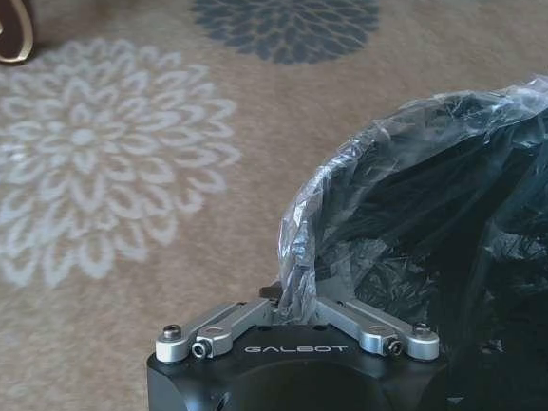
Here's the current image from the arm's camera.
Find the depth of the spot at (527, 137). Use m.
0.210
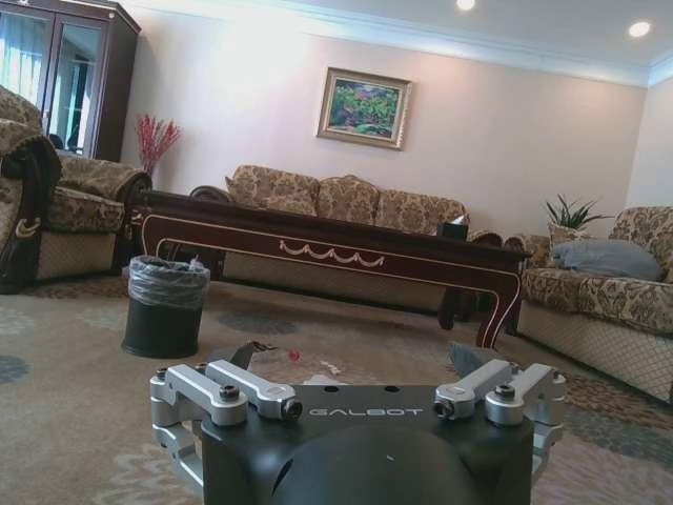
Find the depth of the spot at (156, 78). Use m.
3.828
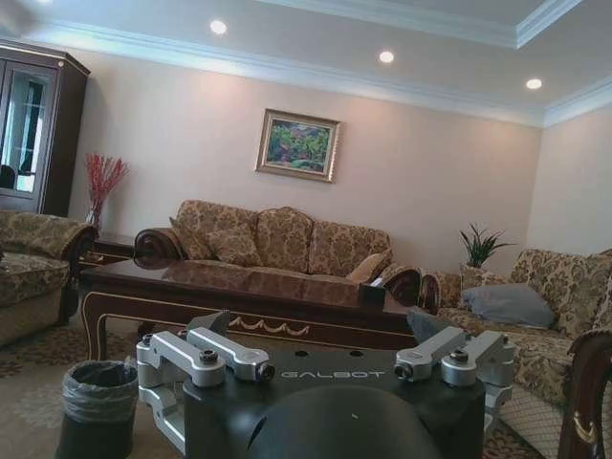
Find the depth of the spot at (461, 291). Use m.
2.638
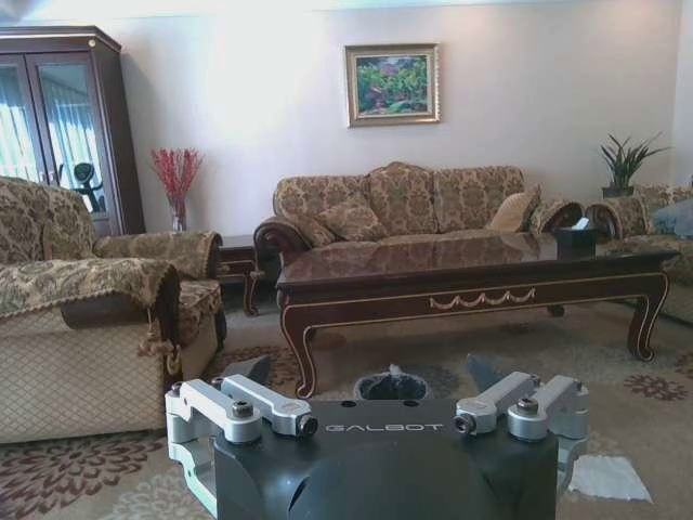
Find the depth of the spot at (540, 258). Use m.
1.802
